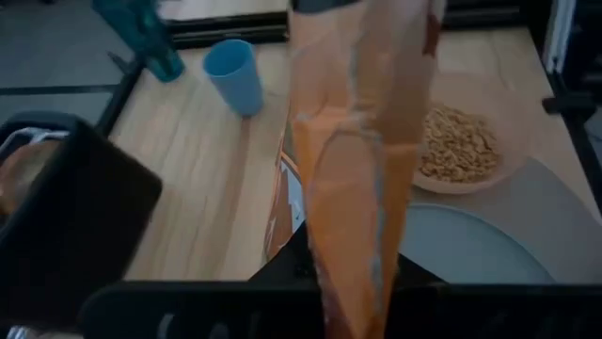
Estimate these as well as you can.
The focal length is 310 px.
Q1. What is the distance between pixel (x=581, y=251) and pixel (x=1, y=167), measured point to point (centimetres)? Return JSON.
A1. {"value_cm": 61.8}

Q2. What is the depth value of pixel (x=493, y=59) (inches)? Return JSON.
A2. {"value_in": 19.2}

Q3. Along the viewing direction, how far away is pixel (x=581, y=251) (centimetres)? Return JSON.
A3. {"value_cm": 33.0}

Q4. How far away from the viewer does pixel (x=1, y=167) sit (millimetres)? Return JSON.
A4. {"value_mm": 305}

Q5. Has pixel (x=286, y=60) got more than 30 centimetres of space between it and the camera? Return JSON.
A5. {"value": true}

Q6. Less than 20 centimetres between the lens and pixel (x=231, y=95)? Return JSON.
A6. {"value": false}

